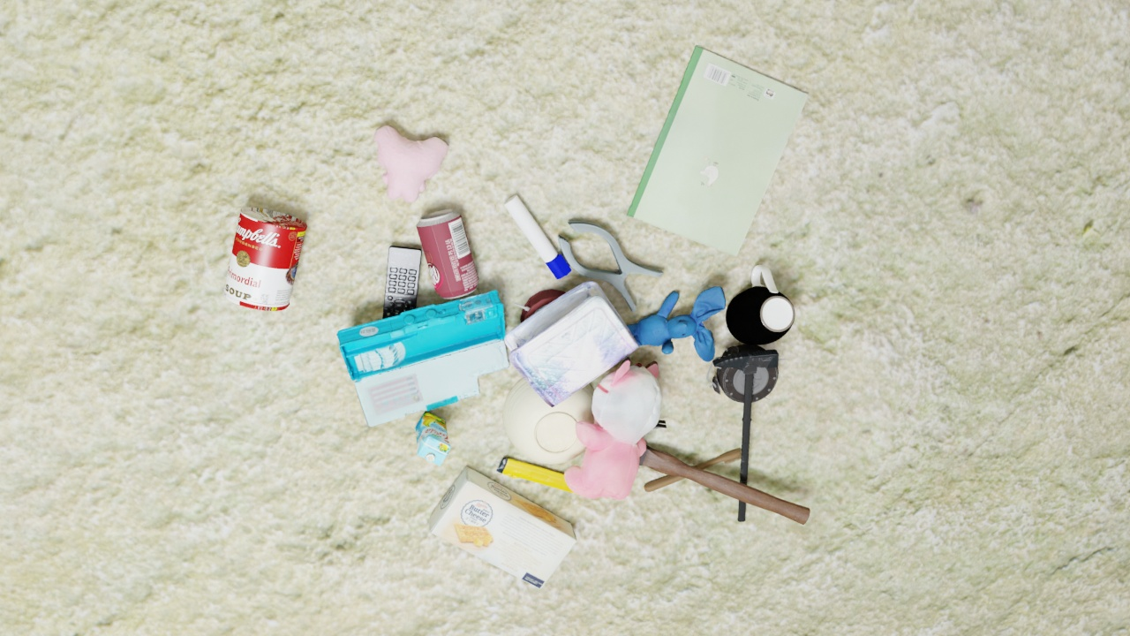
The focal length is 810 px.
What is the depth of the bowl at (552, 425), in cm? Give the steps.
Edges: (502, 419), (592, 419)
Physical size ≈ 13.5 cm
Size in the image = 592 - 502 = 90 px
Distance = focal length × physical size / size in the image = 810 × 13.5 / 90 = 121.5 cm
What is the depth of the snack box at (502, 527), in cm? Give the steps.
Edges: (442, 495), (561, 561)
Physical size ≈ 21.2 cm
Size in the image = √((561 - 442)² + (561 - 495)²) = 136 px
Distance = focal length × physical size / size in the image = 810 × 21.2 / 136 = 126.3 cm
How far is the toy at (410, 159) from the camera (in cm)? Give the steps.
Edges: (390, 125), (390, 198)
Physical size ≈ 9.8 cm
Size in the image = 198 - 125 = 73 px
Distance = focal length × physical size / size in the image = 810 × 9.8 / 73 = 108.7 cm
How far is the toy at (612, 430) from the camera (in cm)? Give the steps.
Edges: (640, 366), (587, 498)
Physical size ≈ 20.7 cm
Size in the image = √((640 - 587)² + (498 - 366)²) = 142 px
Distance = focal length × physical size / size in the image = 810 × 20.7 / 142 = 118.1 cm
